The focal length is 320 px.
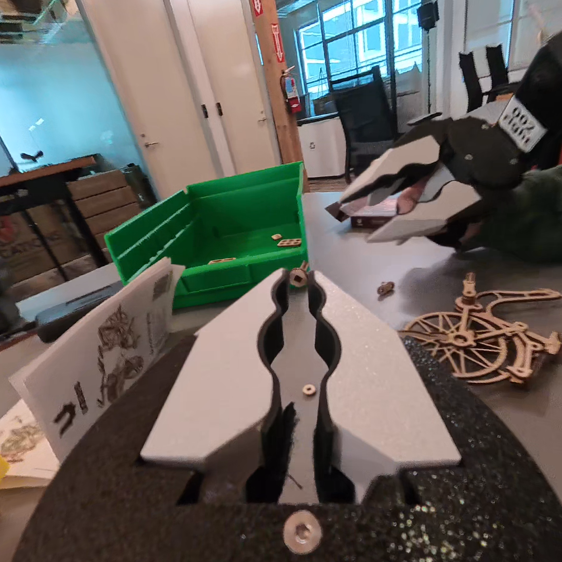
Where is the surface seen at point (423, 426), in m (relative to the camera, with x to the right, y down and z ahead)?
(0.031, 0.032, 0.066)

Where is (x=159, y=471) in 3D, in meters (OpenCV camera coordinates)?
(-0.023, 0.037, 0.060)

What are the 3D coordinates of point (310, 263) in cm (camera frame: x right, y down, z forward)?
(4.0, -2.1, 43.5)

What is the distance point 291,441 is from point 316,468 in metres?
0.024

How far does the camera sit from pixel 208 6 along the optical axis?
14.134 feet

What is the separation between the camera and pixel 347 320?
100 mm

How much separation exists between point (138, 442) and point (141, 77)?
467.7cm

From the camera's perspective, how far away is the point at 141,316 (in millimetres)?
277

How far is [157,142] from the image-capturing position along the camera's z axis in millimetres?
4090

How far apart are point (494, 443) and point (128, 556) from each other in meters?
0.068

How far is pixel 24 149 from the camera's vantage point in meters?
3.230

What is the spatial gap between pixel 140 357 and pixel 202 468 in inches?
9.80

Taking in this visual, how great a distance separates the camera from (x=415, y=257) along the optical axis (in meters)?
0.378

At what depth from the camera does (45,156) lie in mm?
3349

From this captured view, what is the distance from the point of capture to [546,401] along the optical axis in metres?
0.174

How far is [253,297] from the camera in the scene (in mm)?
113
